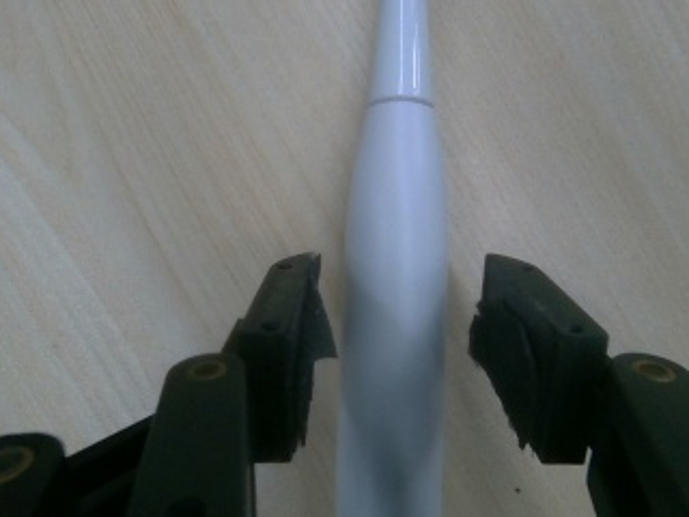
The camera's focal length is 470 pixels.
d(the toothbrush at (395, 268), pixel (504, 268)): 2cm
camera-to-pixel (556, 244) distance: 13cm
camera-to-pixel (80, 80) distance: 13cm
